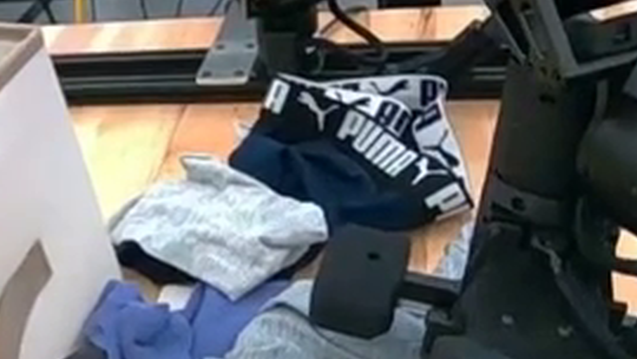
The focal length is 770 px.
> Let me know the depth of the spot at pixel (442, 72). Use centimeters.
74cm
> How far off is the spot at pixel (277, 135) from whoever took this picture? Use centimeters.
66cm
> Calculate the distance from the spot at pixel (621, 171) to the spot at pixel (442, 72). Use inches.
19in
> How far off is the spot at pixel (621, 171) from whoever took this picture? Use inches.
10in
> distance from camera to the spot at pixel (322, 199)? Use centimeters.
56cm
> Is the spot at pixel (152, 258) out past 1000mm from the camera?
nope
